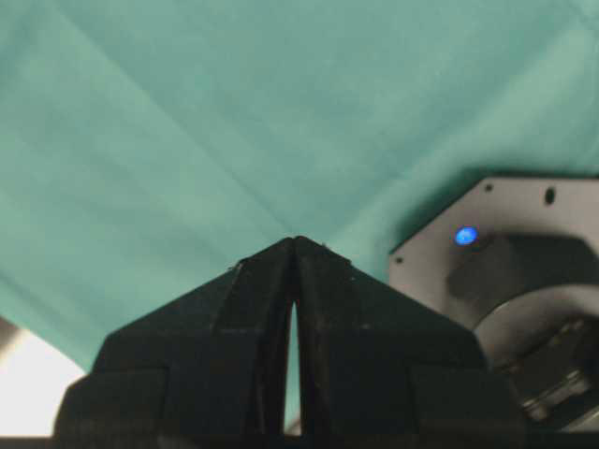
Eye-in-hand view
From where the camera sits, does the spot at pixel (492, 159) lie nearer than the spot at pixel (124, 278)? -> yes
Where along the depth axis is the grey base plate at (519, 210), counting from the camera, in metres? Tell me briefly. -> Maybe 0.398 m.
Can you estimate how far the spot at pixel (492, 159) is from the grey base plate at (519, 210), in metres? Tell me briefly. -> Best guess: 0.040 m.
